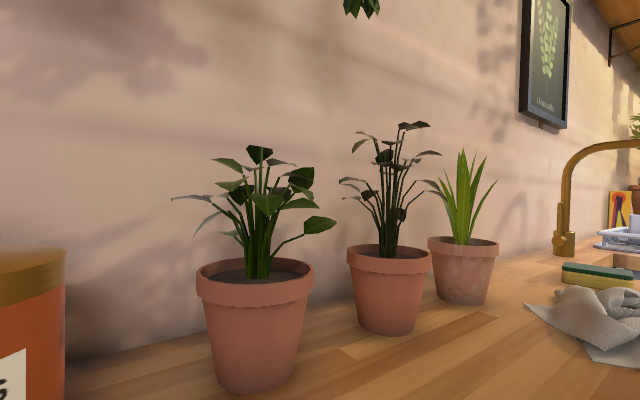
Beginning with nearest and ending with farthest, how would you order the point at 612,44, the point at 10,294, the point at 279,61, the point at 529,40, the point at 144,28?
the point at 10,294
the point at 144,28
the point at 279,61
the point at 529,40
the point at 612,44

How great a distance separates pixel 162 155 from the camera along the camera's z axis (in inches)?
12.02

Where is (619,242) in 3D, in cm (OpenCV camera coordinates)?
(100.8, 14.3, 100.3)

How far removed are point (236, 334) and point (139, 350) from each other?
141mm

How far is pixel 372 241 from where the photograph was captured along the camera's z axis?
48.9cm

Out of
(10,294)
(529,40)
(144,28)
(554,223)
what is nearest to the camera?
(10,294)

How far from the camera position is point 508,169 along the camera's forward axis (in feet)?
2.550

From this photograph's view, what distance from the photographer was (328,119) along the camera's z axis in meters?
0.428

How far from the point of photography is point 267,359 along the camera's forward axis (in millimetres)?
230

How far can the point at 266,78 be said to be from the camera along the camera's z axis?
370 mm

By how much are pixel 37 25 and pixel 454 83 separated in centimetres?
63.9

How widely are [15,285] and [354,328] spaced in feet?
0.980

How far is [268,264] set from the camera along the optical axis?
0.260 meters

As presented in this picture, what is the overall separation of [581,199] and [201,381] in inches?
57.32

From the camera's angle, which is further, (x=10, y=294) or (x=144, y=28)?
(x=144, y=28)

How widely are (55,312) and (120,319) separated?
0.125m

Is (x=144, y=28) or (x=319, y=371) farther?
(x=144, y=28)

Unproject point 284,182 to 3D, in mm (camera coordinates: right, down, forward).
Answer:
(-46, -23, 389)

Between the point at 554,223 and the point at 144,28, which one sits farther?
the point at 554,223

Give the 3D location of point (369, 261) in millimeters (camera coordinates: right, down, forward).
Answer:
(53, 66, 322)

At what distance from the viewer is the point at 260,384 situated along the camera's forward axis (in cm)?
23.1

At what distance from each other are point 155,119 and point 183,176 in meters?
0.062

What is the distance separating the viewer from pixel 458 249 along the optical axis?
42.0cm
